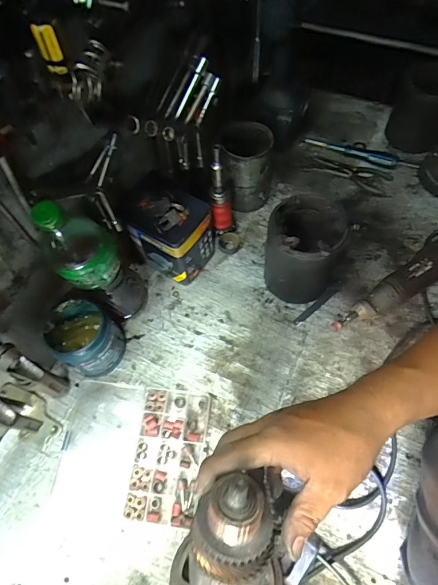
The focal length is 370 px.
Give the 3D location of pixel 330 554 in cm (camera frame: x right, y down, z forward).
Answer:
(13.9, 32.6, 45.7)

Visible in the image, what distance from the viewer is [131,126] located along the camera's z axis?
1.429 ft

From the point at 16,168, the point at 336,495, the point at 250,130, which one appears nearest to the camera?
the point at 336,495

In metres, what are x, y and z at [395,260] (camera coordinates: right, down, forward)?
(0.321, -0.059, 0.667)

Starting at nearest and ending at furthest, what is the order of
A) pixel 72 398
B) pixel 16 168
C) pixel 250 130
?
pixel 16 168
pixel 72 398
pixel 250 130

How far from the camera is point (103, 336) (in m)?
0.51

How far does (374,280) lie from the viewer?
645 millimetres

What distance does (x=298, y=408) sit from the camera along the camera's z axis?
0.33m

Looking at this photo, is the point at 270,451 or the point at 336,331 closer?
the point at 270,451

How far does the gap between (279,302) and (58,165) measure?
1.273ft

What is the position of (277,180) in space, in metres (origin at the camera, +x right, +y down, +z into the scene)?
(0.115, -0.221, 0.728)

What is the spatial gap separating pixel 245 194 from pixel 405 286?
31.4cm

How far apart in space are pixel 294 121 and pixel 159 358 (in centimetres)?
56.3

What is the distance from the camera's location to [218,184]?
1.913 feet

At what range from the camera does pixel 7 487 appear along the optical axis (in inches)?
20.34

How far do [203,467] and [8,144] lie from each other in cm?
33.9

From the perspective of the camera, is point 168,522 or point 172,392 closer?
point 168,522

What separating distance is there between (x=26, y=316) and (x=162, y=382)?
21.6cm

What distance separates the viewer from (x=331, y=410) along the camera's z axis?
0.32 meters

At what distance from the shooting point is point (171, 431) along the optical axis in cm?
52.8

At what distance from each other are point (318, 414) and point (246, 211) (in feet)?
1.58

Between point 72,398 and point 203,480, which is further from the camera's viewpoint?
point 72,398

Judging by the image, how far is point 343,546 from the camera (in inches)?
18.14
